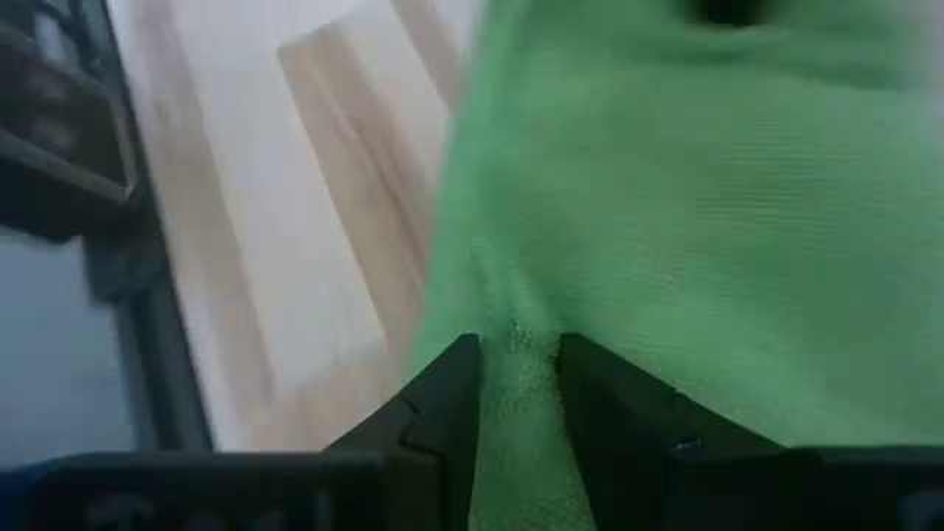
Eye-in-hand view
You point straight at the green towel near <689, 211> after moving 4.3 centimeters right and 2.7 centimeters up.
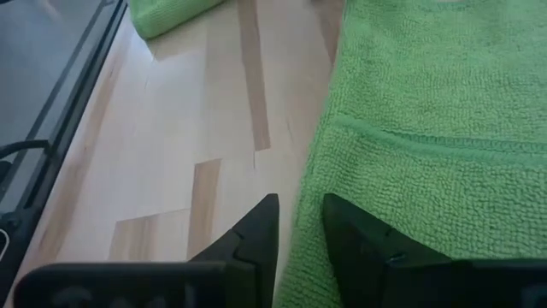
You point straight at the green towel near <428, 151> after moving 5.4 centimeters right and 1.7 centimeters up.
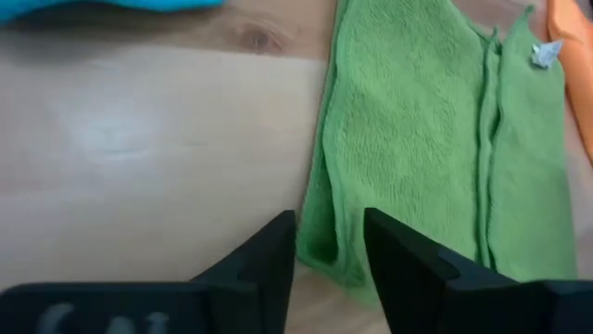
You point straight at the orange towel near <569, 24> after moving 26.3 centimeters right and 9.1 centimeters up.
